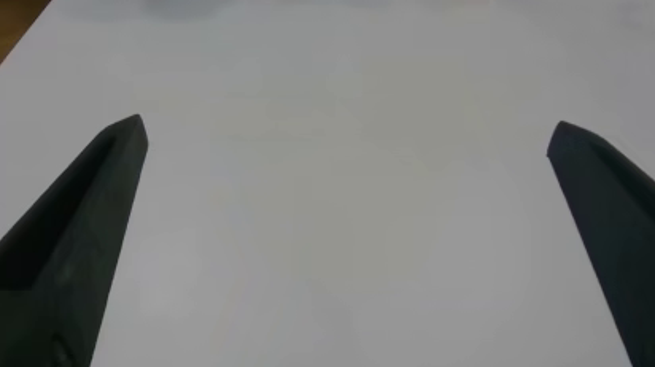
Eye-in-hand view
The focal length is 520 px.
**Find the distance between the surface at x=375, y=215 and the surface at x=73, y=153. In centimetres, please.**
About 19.2 centimetres, straight-line.

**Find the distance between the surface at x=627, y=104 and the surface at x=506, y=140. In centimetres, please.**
About 10.7 centimetres, straight-line.

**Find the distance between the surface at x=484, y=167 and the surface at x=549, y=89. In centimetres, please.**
About 10.8 centimetres, straight-line.

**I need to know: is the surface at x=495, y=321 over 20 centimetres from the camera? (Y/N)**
Y

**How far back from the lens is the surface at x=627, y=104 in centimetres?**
Depth: 37.4 centimetres.

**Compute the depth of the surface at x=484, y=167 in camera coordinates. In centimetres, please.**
About 32.4 centimetres from the camera.

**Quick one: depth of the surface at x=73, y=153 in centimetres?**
I'd estimate 31.5 centimetres.

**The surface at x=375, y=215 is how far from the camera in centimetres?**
About 29.3 centimetres from the camera.

